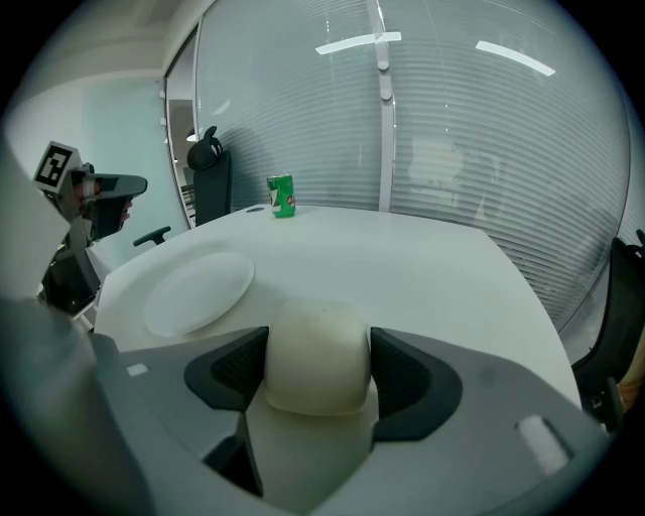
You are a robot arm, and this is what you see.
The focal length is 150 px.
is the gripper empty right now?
No, it's holding a pale rounded object.
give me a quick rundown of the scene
A gripper is holding a pale, rounded object over a white table in what looks like an office. A white plate and a green can are on the table, with black chairs around it. Behind it is a glass partition with horizontal stripes, and another gripper-like device with a square marker is off to the left.
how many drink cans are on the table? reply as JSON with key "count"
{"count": 1}
What's the camera depth reading for the plate at 198,292? Roughly is fine.
Approx. 0.15 metres.
how far is the point at 254,169 from the plate at 198,292 in real life
Roughly is fine.
Approx. 0.68 metres.
